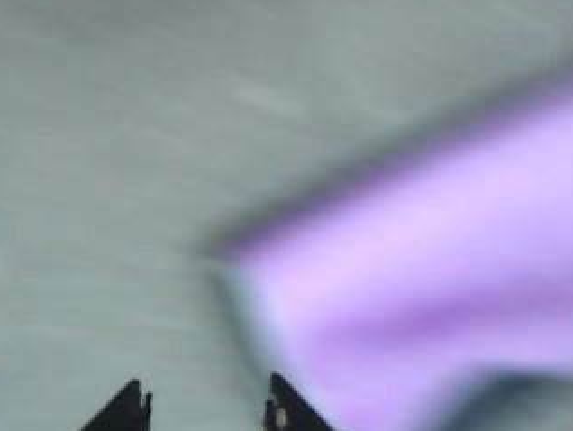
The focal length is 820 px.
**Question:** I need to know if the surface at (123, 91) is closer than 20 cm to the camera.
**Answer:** Nope

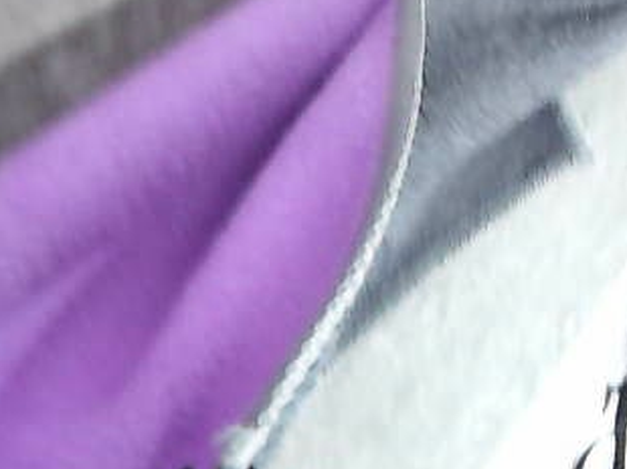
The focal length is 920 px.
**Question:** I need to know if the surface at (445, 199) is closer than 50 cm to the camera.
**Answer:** Yep

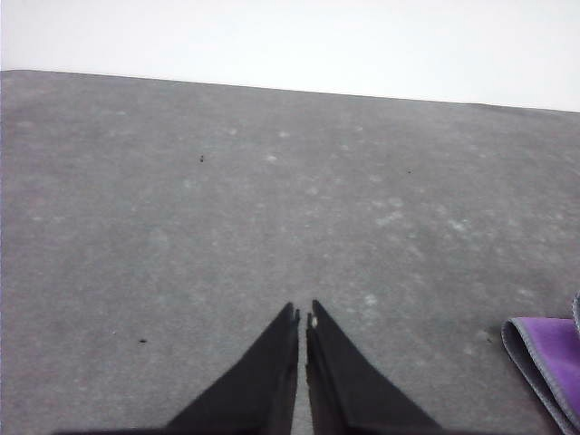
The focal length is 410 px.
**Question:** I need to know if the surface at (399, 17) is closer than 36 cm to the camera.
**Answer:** Nope

